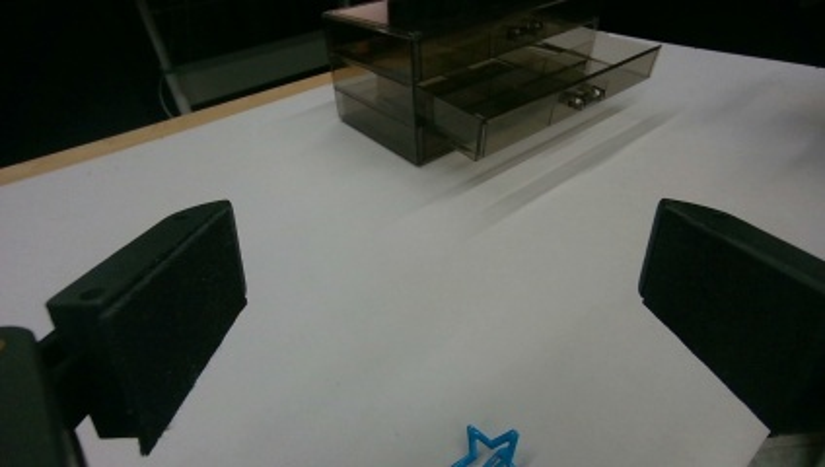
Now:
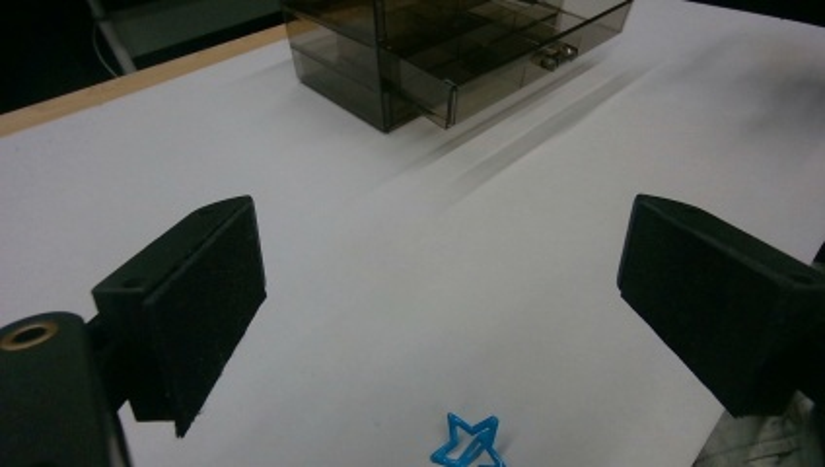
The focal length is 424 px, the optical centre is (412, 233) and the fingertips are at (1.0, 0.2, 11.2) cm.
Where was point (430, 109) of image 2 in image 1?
[464, 145]
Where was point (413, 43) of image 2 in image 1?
[448, 86]
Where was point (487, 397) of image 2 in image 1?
[510, 415]
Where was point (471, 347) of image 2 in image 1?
[494, 365]
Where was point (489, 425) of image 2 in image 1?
[509, 439]
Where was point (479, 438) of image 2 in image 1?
[498, 453]
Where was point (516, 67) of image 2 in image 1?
[545, 107]
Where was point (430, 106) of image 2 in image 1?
[464, 141]
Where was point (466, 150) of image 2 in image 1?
[495, 183]
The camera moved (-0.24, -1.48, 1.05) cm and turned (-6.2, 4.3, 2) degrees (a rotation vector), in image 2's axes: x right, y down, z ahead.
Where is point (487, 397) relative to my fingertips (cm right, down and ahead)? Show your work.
In image 1: (510, 415)
Lens distortion: small
With the camera's turn undone = (510, 415) rotated by (6.2, -4.3, -2) degrees = (479, 358)
Disparity in y = 358 − 397 = -39 px
Pixels from centre = 358 − 233 = 125 px
Depth = (focal length × move down − pixels from centre × move ahead) ÷ disparity = (424 × (-1.48) − 125 × 1.05) ÷ (-39) = (-627.52 − 131.25) ÷ (-39) = -758.77 ÷ (-39) = 19.5 cm
Right of the camera = (x − centre x) × depth ÷ focal length = (487 − 412) × 19.5 ÷ 424 = 3.4 cm
Down from the camera = (y − centre y) × depth ÷ focal length = (397 − 233) × 19.5 ÷ 424 = 7.5 cm
From the fingertips = (right, down, depth) − fingertips = (3.4, 7.5, 19.5) − (1.0, 0.2, 11.2) = (2.4, 7.3, 8.3) cm
Between the fingers? no
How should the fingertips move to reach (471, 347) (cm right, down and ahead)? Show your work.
In image 1: (494, 365)
Lens distortion: small
With the camera's turn undone = (494, 365) rotated by (6.2, -4.3, -2) degrees = (463, 313)
Disparity in y = 313 − 347 = -34 px
Pixels from centre = 313 − 233 = 80 px
Depth = (focal length × move down − pixels from centre × move ahead) ÷ disparity = (424 × (-1.48) − 80 × 1.05) ÷ (-34) = (-627.52 − 84) ÷ (-34) = -711.52 ÷ (-34) = 20.9 cm
Right of the camera = (x − centre x) × depth ÷ focal length = (471 − 412) × 20.9 ÷ 424 = 2.9 cm
Down from the camera = (y − centre y) × depth ÷ focal length = (347 − 233) × 20.9 ÷ 424 = 5.6 cm
From the fingertips = (right, down, depth) − fingertips = (2.9, 5.6, 20.9) − (1.0, 0.2, 11.2) = (1.9, 5.4, 9.7) cm
Between the fingers? no
